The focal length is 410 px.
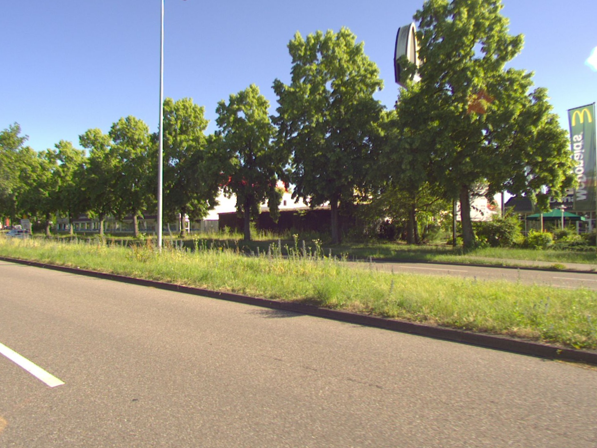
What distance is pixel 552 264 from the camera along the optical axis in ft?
68.0

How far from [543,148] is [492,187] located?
9.77m

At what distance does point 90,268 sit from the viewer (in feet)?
39.1

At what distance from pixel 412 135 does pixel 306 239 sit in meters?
14.6

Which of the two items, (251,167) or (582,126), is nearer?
(582,126)

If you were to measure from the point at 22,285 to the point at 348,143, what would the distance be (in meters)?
23.7

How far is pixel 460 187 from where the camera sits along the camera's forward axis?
23373 millimetres

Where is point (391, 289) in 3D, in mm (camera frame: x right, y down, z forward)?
(1784, 1221, 8024)

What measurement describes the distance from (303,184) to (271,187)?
4.40m

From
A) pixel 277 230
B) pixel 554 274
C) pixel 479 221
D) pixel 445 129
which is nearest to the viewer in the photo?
pixel 554 274

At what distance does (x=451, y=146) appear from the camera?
23356 mm

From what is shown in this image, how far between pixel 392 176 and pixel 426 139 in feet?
10.4

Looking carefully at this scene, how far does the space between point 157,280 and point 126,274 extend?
1538 mm

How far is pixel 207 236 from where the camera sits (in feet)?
182

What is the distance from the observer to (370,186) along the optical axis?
26.0 meters

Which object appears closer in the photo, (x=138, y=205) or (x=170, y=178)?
(x=170, y=178)

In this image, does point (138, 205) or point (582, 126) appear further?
point (138, 205)

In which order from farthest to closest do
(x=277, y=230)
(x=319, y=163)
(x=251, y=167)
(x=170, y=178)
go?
(x=277, y=230) > (x=170, y=178) > (x=251, y=167) > (x=319, y=163)

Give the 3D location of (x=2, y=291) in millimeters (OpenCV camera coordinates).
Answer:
(-7174, 1596, 9597)

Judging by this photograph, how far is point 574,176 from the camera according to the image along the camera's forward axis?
26870mm

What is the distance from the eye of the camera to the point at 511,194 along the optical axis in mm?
22374

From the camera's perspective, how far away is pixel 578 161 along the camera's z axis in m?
27.0

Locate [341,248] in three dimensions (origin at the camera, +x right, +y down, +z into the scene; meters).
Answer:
(3.27, 1.82, 31.44)
